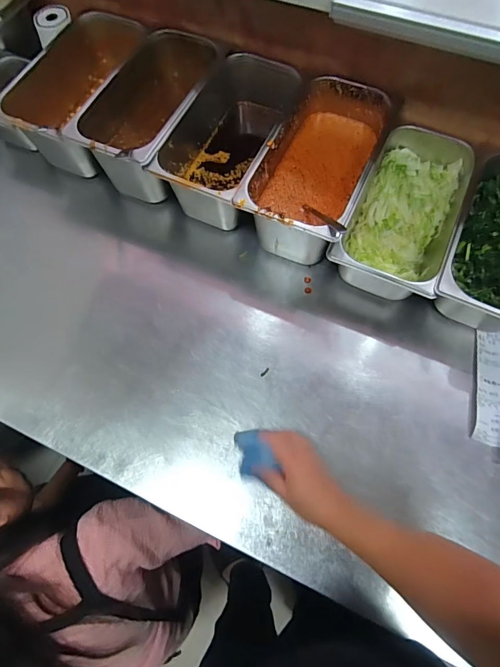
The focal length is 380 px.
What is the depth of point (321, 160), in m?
0.593
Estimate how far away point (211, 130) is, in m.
0.624
